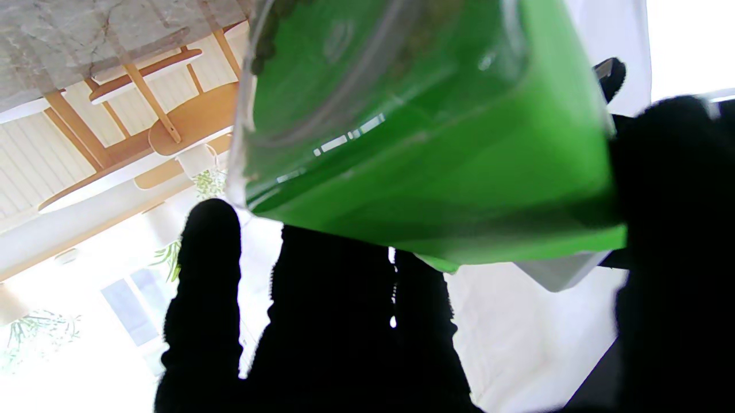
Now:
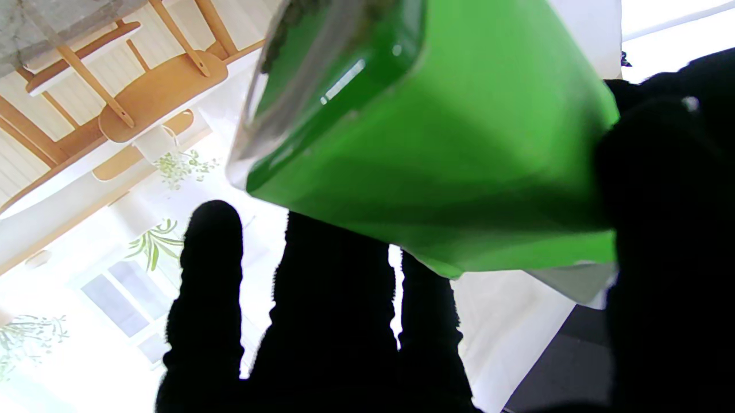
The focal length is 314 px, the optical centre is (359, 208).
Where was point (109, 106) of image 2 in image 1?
[160, 121]
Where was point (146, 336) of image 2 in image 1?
[153, 347]
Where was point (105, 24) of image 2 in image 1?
[170, 48]
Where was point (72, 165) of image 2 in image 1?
[117, 171]
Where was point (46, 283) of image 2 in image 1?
[69, 280]
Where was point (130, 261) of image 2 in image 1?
[153, 269]
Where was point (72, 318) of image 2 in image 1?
[87, 318]
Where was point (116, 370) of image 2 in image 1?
[118, 379]
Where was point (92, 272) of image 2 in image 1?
[114, 275]
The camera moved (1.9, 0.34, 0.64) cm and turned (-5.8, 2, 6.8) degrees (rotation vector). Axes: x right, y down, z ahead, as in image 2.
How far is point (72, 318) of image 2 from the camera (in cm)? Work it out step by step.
Match in image 1: (87, 318)
Lens distortion: small
With the camera's turn undone = (87, 318) rotated by (5.8, -2, -6.8) degrees = (91, 318)
Parallax in x = 91 − 72 = 19 px
Pixels from centre = 91 − 359 = -268 px
Depth = (focal length × move right − pixels from centre × move ahead) ÷ parallax = (314 × 1.9 − (-268) × 0.64) ÷ 19 = (596.6 − (-171.52)) ÷ 19 = 768.12 ÷ 19 = 40.4 cm
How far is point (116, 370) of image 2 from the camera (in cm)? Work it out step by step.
Match in image 1: (118, 379)
Lens distortion: small
With the camera's turn undone = (118, 379) rotated by (5.8, -2, -6.8) degrees = (133, 370)
Parallax in x = 133 − 116 = 17 px
Pixels from centre = 133 − 359 = -226 px
Depth = (focal length × move right − pixels from centre × move ahead) ÷ parallax = (314 × 1.9 − (-226) × 0.64) ÷ 17 = (596.6 − (-144.64)) ÷ 17 = 741.24 ÷ 17 = 43.6 cm
